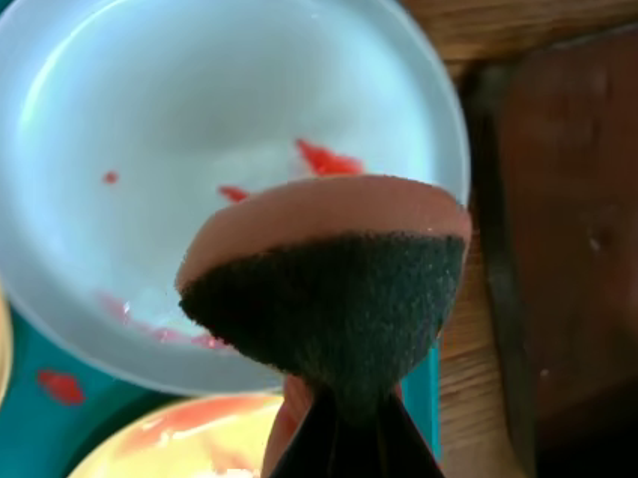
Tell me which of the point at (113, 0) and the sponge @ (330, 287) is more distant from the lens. The point at (113, 0)
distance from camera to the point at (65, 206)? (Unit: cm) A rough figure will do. About 20 centimetres
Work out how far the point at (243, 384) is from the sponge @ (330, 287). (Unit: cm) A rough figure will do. About 17 centimetres
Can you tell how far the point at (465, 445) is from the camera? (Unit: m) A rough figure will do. About 0.30 metres
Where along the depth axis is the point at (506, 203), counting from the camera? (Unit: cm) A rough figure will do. About 24 centimetres
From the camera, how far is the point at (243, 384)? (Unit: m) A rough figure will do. About 0.23 metres
